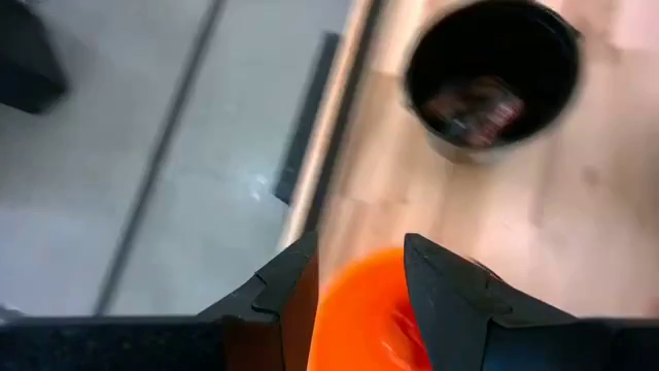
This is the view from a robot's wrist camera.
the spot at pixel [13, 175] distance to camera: 1.81 m
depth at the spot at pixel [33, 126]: 1.84 m
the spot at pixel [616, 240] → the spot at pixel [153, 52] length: 1.98 m
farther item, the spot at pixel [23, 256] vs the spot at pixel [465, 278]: the spot at pixel [23, 256]
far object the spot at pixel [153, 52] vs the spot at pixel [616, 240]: the spot at pixel [153, 52]
